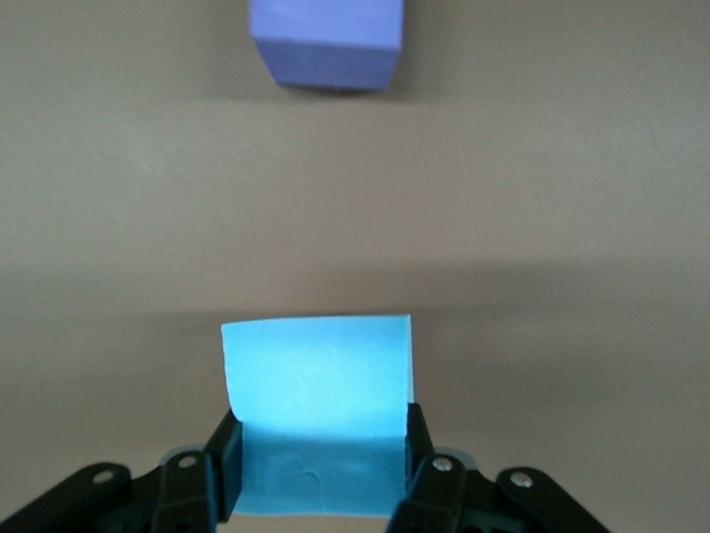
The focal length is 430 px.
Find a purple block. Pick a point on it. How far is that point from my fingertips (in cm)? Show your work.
Where the fingertips would meet: pixel (329, 424), depth: about 16.4 cm
Purple block: pixel (314, 43), depth: about 17.0 cm
Forward = object depth - fingertip depth = 17.0 - 16.4 = 0.6 cm
Right of the fingertips: about -0.6 cm
Down from the fingertips: about -14.9 cm
Distance = sqrt(forward^2 + right^2 + down^2) = sqrt(0.6^2 + (-0.6)^2 + (-14.9)^2) = 14.9 cm
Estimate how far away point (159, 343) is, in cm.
24.0
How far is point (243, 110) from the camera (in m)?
0.23
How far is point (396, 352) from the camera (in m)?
0.14
